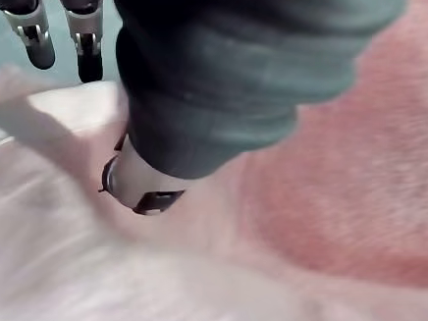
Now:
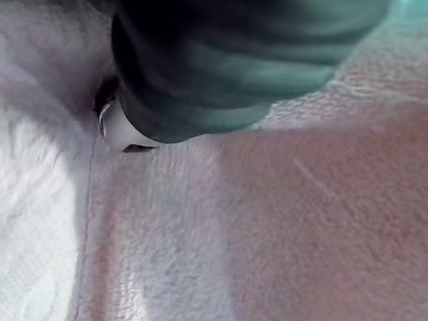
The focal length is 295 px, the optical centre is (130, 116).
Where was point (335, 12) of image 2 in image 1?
on the gripper
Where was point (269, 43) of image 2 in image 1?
on the gripper
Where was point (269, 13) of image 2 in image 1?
on the gripper
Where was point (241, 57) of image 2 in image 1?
on the gripper
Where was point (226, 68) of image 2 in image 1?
on the gripper
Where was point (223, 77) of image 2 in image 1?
on the gripper
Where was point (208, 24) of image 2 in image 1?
on the gripper
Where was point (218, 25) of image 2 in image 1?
on the gripper
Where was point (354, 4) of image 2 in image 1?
on the gripper
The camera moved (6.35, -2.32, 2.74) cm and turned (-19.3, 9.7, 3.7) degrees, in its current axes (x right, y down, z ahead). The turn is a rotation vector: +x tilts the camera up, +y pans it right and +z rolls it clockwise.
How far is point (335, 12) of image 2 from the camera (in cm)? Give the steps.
In image 1: it moves with the camera, so can't triangulate
Estimated depth ≈ 5.0 cm
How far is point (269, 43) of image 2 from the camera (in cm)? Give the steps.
In image 1: it moves with the camera, so can't triangulate
Estimated depth ≈ 5.3 cm
